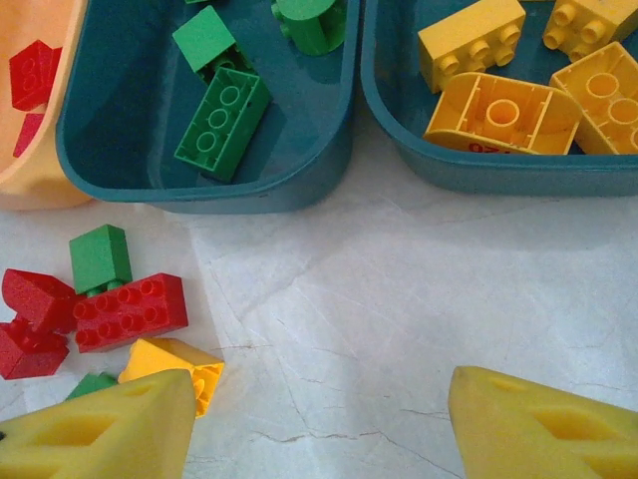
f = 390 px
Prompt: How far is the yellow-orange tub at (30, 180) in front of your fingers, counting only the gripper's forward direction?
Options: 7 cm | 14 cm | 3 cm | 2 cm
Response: 14 cm

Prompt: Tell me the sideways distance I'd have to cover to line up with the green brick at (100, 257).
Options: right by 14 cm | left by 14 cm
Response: left by 14 cm

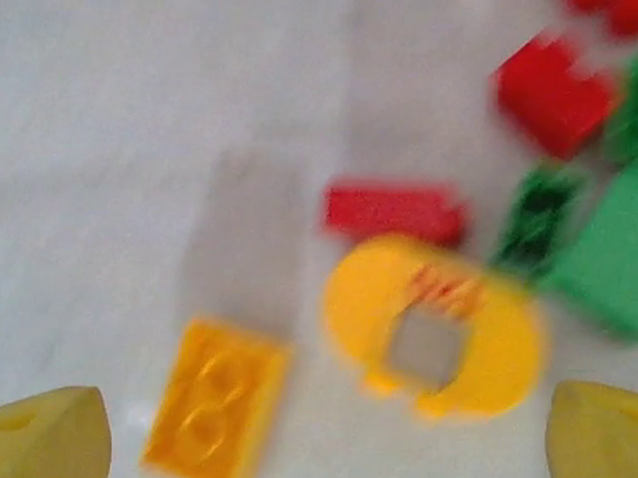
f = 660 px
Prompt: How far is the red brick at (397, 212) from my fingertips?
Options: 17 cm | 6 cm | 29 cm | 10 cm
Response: 10 cm

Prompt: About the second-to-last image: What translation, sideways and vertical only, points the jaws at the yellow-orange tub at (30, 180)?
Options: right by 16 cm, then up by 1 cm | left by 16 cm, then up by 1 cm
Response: left by 16 cm, then up by 1 cm

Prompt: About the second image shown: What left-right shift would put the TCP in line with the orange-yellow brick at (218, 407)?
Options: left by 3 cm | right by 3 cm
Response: left by 3 cm

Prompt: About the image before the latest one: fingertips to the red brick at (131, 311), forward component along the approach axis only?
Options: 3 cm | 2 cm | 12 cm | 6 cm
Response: 12 cm

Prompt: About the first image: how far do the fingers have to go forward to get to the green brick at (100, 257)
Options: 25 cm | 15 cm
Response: 15 cm

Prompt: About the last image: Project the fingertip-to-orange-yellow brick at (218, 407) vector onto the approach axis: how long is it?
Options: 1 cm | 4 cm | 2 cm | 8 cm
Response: 8 cm

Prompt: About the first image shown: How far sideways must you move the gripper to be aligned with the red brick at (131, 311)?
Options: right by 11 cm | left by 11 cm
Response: left by 11 cm

